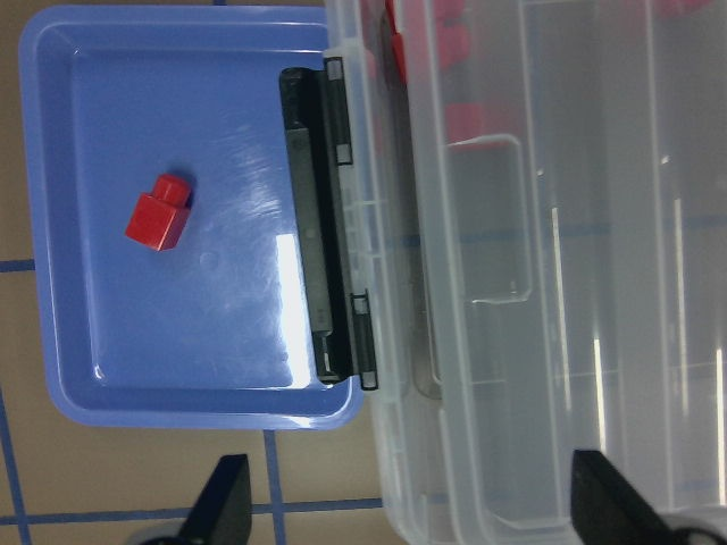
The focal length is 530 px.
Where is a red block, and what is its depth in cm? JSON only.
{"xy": [160, 215], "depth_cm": 41.3}
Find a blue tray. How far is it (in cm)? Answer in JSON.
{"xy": [187, 335], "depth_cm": 45.9}
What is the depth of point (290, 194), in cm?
43.9
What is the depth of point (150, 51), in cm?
42.2
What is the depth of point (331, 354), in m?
0.31
